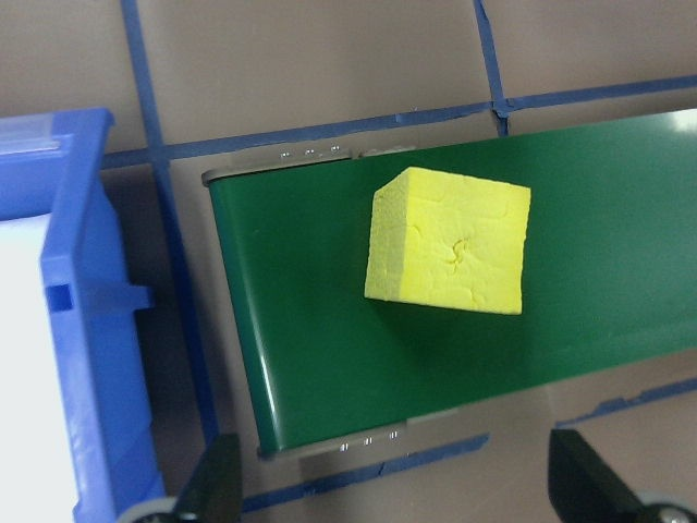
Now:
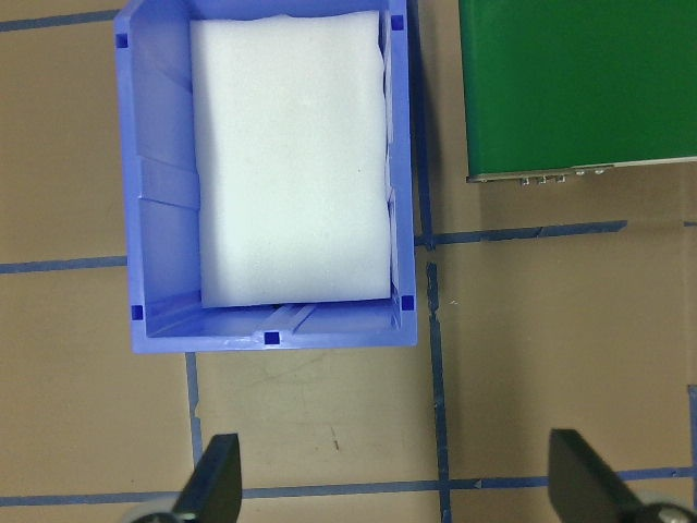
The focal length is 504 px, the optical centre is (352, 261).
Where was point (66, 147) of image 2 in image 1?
out of view
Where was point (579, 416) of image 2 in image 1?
out of view
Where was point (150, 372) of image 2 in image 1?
out of view
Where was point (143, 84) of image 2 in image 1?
out of view
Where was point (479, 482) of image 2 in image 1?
out of view
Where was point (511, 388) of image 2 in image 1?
out of view
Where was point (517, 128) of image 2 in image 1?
[317, 376]
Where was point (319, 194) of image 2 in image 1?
[35, 493]
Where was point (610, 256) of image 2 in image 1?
[475, 483]
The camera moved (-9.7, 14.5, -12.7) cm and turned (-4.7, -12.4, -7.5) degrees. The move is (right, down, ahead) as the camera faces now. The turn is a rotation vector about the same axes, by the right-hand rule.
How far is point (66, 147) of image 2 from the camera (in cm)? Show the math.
Match in image 1: out of view, so can't triangulate
Depth by eye ≈ 48.6 cm
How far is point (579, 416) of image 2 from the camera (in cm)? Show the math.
Match in image 1: out of view, so can't triangulate
Depth by eye ≈ 47.5 cm
